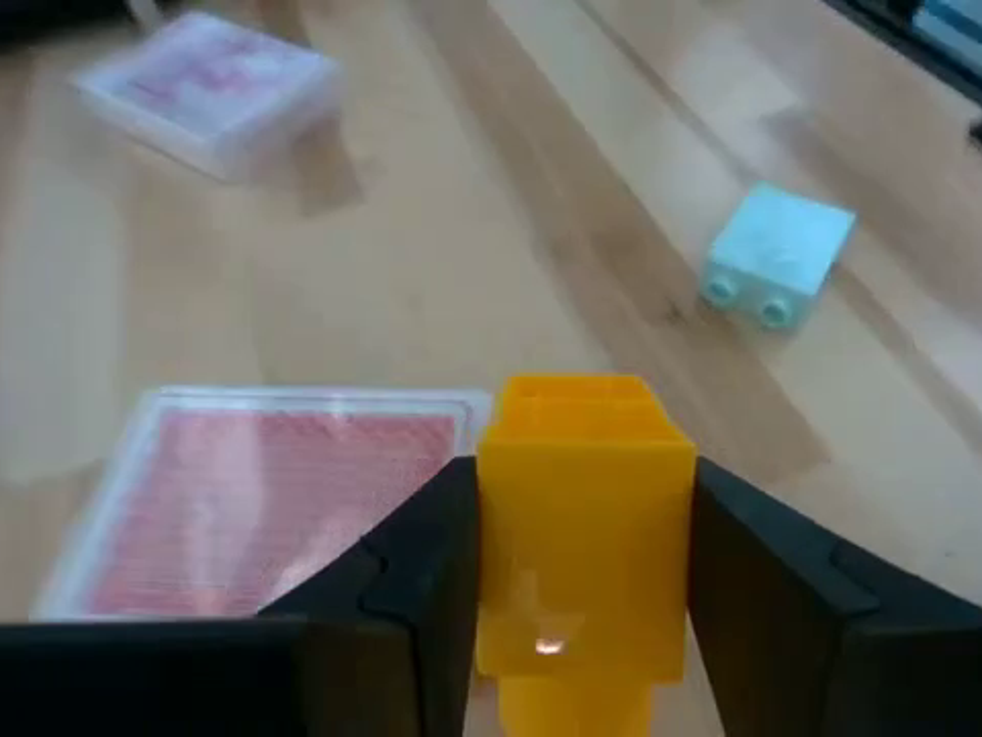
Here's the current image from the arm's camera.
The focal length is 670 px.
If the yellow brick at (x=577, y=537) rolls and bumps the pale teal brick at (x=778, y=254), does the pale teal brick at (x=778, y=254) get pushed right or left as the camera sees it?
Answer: Right
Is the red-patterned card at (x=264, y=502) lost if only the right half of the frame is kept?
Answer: Yes
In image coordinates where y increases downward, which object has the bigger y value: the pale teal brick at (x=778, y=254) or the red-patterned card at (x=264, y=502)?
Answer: The red-patterned card
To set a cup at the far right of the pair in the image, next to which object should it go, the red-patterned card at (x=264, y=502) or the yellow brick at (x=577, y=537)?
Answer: The yellow brick
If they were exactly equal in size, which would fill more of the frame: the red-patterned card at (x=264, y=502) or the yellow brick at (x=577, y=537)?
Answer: The yellow brick
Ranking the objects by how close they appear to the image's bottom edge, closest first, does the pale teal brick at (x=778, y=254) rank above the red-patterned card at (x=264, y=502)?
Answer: No
